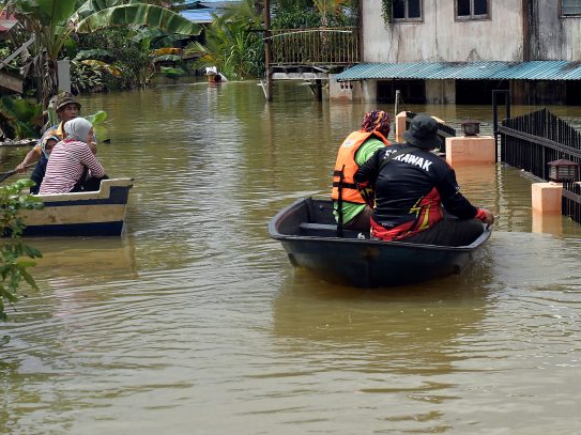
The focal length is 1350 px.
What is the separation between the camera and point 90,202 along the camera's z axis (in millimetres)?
15688

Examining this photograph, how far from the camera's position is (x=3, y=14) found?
103 feet

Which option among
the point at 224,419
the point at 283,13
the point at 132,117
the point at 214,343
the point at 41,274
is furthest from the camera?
the point at 283,13

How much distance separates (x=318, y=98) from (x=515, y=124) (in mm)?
20615

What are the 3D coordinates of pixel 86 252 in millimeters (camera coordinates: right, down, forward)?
(-2313, 399, 15172)

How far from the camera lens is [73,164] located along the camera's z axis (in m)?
15.9

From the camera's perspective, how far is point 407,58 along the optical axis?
124ft

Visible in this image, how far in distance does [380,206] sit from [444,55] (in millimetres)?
24853

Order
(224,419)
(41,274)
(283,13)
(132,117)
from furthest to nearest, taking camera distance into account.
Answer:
(283,13)
(132,117)
(41,274)
(224,419)

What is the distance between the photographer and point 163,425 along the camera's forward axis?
8520 mm

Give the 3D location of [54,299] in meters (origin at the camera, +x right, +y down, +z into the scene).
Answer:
(-2.24, 0.78, 12.67)

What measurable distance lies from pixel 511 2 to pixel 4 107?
45.7 ft

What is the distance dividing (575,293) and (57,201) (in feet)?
20.5

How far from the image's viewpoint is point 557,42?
34.3m

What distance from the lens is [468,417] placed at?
8580 millimetres

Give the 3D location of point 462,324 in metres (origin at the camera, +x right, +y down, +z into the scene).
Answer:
(1.42, 0.88, 11.21)

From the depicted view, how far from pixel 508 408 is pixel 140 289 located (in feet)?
17.1

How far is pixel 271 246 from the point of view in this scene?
15321mm

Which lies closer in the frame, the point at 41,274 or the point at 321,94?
the point at 41,274

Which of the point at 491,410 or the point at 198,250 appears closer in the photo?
the point at 491,410

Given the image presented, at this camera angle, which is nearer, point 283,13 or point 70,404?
point 70,404

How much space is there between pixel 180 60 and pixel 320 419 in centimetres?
5133

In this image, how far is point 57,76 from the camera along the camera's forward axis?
2801cm
